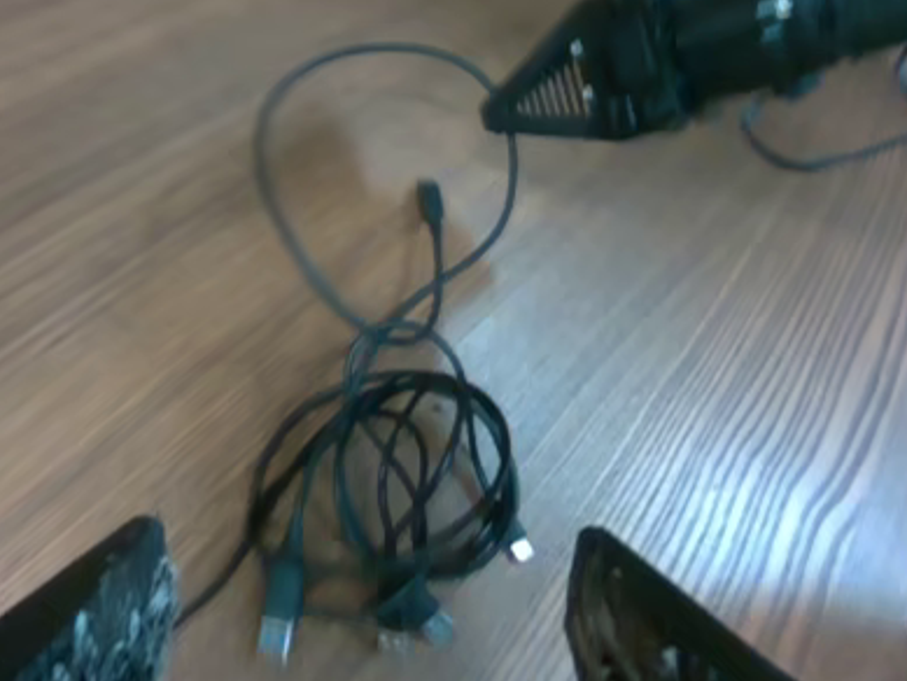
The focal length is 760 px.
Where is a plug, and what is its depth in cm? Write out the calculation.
Position in the image: (287, 570)
Opposite edges: (275, 660), (288, 558)
Apparent size = √((288 − 275)² + (660 − 558)²) = 103 px
Real size ≈ 3.7 cm
Depth = focal length × real size / apparent size = 760 × 3.7 / 103 = 27.3 cm
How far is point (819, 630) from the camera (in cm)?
40.5
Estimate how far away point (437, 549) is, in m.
0.335
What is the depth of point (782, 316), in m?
0.510
